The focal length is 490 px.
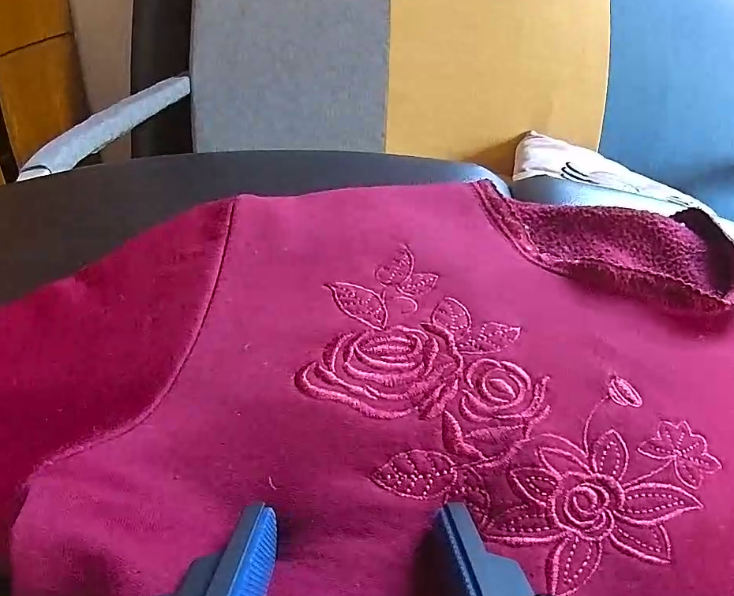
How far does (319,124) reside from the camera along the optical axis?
825mm

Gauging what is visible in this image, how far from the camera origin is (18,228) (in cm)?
30.1

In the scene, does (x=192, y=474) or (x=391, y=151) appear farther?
(x=391, y=151)

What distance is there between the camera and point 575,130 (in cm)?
75.6

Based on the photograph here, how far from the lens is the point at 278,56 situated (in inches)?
30.74

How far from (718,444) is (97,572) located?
0.593 ft

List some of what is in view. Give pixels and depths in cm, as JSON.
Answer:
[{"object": "striped chair", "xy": [443, 35], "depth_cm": 72.8}, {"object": "rose embroidery", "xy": [491, 422], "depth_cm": 12.7}]

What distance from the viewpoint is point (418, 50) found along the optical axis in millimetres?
744

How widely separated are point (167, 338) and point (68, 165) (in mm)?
529

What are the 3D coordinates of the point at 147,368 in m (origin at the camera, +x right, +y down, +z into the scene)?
(-0.070, 0.021, 0.143)

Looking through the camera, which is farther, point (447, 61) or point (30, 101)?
point (30, 101)

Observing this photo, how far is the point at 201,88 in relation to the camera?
82.3 cm

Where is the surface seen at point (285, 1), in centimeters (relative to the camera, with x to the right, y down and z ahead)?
(-13.6, -53.4, 73.8)

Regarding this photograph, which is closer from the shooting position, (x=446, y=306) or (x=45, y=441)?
(x=45, y=441)

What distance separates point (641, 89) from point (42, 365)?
90.5 cm

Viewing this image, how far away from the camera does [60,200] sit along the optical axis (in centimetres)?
33.1

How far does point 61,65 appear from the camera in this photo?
0.990 metres

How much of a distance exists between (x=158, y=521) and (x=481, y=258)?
0.502 ft
